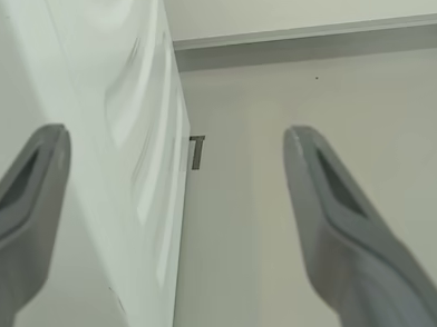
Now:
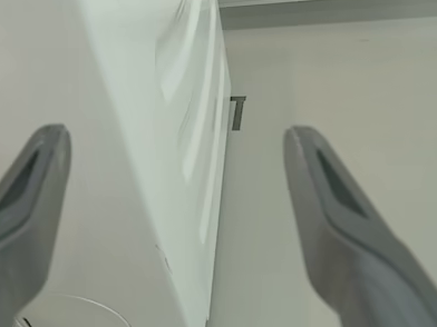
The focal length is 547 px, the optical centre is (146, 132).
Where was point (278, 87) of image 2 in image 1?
[235, 125]
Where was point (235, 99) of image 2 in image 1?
[194, 139]
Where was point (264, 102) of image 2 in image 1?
[222, 141]
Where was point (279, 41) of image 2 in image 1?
[236, 81]
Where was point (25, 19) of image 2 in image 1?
out of view
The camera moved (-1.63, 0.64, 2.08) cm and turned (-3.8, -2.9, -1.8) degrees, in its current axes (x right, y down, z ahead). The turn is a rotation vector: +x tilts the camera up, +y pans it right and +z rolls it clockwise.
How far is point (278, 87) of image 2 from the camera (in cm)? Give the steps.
Same point in image 1: (235, 125)
Lens distortion: small
Corrected for the turn = (235, 125) rotated by (3.8, 2.9, 1.8) degrees = (265, 92)
Shift in x = 265 − 278 = -13 px
Pixels from centre = 265 − 146 = 119 px
Depth = (focal length × move right − pixels from centre × move ahead) ÷ shift = (547 × (-1.63) − 119 × 2.08) ÷ (-13) = (-891.61 − 247.52) ÷ (-13) = -1139.13 ÷ (-13) = 87.6 cm
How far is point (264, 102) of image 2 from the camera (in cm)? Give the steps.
Same point in image 1: (222, 141)
Lens distortion: small
Corrected for the turn = (222, 141) rotated by (3.8, 2.9, 1.8) degrees = (251, 107)
Shift in x = 251 − 264 = -13 px
Pixels from centre = 251 − 146 = 105 px
Depth = (focal length × move right − pixels from centre × move ahead) ÷ shift = (547 × (-1.63) − 105 × 2.08) ÷ (-13) = (-891.61 − 218.4) ÷ (-13) = -1110.01 ÷ (-13) = 85.4 cm
